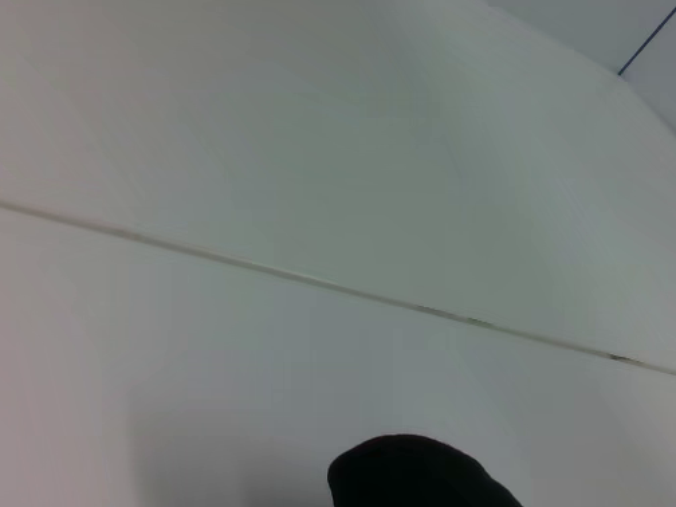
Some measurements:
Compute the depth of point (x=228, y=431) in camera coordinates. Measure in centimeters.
About 24.6 cm.
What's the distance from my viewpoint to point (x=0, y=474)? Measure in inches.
About 7.8 in.
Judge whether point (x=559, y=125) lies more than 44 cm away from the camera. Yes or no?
Yes.
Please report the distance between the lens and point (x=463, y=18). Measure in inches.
About 31.0 in.
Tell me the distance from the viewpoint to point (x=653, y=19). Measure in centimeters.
About 96.7 cm.
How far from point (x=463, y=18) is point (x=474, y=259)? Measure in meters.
About 0.433 m.
